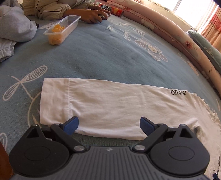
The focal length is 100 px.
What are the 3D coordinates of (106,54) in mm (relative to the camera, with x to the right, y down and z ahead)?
(-8, -107, 273)

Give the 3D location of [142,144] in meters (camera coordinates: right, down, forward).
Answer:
(0.023, 0.036, 0.063)

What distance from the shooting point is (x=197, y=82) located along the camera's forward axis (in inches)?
17.34

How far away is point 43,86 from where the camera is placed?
153 mm

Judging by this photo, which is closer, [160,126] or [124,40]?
[160,126]

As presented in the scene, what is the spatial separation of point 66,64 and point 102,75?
0.086 m

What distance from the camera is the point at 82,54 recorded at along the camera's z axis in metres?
0.242

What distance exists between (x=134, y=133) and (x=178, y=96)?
206 millimetres

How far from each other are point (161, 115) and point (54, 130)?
213mm

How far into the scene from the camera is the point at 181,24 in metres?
1.451

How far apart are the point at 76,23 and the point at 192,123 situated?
1.679ft

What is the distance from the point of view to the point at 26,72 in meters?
0.169

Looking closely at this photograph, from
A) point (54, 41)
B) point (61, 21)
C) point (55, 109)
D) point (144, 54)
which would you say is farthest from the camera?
point (144, 54)

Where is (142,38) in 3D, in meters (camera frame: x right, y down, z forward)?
(0.171, -0.284, 0.460)

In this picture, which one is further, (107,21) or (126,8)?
(126,8)

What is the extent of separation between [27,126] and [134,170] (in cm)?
17.0

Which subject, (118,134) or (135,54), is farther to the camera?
(135,54)

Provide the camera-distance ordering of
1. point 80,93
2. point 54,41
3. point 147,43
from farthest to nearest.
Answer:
point 147,43, point 54,41, point 80,93

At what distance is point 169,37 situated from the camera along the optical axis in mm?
674

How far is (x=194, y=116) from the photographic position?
248 millimetres

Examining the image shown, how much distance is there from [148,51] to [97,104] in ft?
1.102

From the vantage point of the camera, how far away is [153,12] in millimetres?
610

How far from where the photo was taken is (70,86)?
0.176 meters
